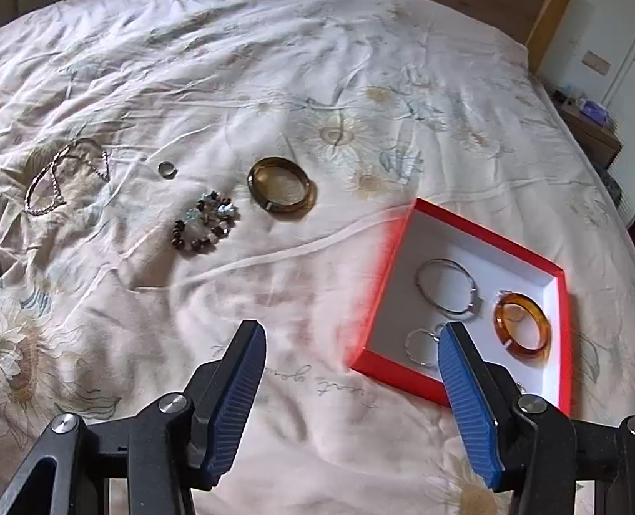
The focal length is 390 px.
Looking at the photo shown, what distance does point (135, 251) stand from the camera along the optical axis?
0.338 metres

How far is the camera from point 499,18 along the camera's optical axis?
145.9 centimetres

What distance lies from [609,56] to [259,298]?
2241mm

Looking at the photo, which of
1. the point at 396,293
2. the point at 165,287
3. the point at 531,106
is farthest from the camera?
the point at 531,106

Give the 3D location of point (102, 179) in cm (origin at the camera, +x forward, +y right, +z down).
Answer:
(38.4, -24.7, -8.4)

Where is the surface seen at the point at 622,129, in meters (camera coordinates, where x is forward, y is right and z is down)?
(1.423, 1.542, -0.628)

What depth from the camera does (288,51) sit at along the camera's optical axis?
2.364 feet

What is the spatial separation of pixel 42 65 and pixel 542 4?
2010mm

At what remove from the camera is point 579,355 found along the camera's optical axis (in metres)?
0.347

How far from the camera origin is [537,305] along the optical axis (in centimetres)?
37.9

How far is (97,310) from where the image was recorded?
28.4cm

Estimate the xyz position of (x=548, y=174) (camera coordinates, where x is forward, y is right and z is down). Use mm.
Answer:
(616, 430, -150)

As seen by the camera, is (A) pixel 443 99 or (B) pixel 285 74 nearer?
(B) pixel 285 74

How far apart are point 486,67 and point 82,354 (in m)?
1.338

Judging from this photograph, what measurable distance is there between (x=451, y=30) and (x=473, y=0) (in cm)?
48.5

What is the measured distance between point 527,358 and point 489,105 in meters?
0.708

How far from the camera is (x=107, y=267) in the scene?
319mm

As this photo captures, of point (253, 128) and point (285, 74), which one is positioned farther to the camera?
point (285, 74)

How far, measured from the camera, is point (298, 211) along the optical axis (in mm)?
426

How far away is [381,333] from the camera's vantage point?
33.7cm

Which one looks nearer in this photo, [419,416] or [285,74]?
[419,416]

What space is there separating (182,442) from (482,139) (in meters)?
0.715

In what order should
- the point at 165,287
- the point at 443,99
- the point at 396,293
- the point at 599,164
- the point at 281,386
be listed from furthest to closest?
the point at 599,164, the point at 443,99, the point at 396,293, the point at 165,287, the point at 281,386
